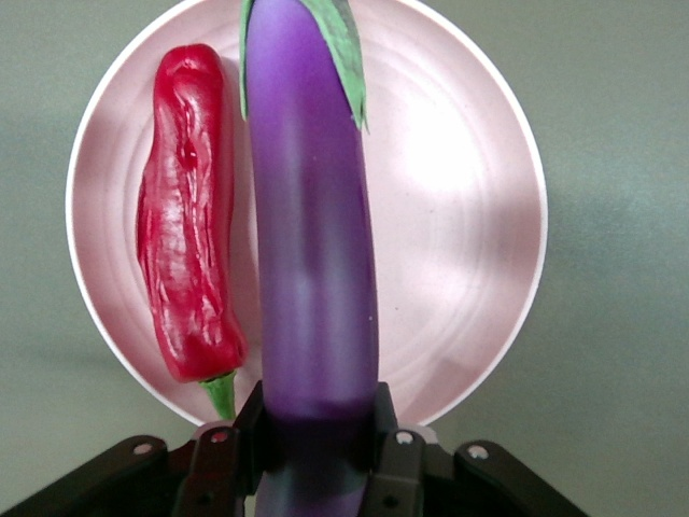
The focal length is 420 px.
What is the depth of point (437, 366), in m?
0.193
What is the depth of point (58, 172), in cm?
19.4
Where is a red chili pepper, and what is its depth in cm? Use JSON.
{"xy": [187, 185], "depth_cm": 16.3}
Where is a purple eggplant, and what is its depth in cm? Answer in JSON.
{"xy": [303, 83], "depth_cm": 10.5}
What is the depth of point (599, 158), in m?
0.185
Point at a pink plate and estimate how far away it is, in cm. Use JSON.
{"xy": [458, 185], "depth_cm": 18.4}
